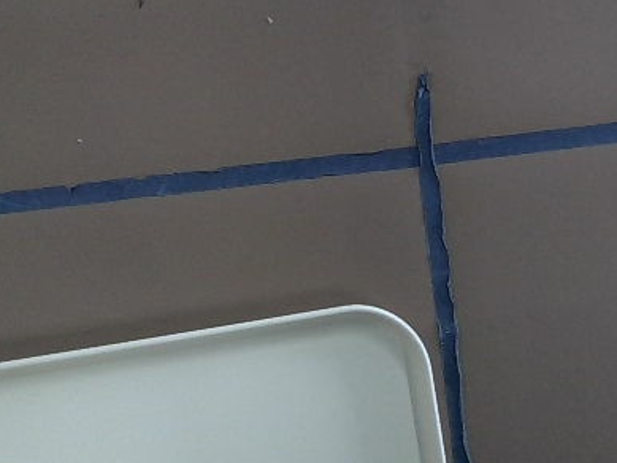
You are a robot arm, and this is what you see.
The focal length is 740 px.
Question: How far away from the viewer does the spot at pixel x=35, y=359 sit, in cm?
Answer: Around 34.2 cm

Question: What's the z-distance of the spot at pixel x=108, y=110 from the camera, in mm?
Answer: Around 352 mm

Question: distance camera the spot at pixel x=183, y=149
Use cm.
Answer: Around 35.0 cm

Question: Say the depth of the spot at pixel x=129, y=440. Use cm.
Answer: Around 34.8 cm

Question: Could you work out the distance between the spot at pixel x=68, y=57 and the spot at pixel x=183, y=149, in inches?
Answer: Around 2.7 in

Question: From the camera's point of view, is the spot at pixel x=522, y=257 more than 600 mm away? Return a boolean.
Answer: False

